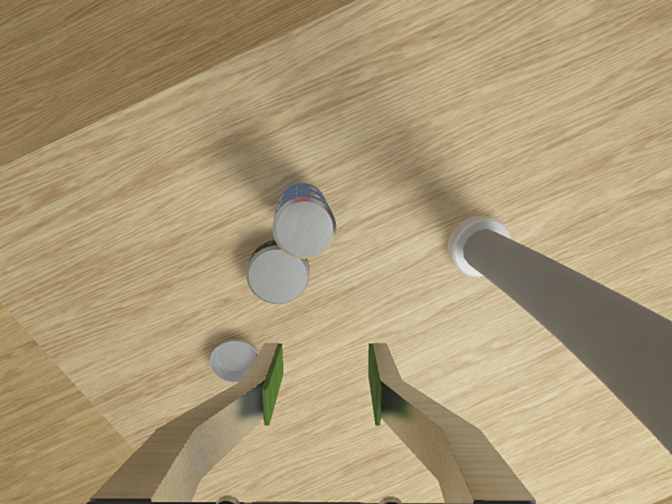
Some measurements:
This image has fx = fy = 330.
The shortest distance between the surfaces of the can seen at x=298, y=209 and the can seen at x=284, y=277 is 0.018 m.
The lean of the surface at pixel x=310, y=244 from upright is 90 deg.
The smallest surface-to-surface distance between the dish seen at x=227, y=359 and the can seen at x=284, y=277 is 0.079 m.
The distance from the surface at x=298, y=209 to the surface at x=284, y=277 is 0.142 m.
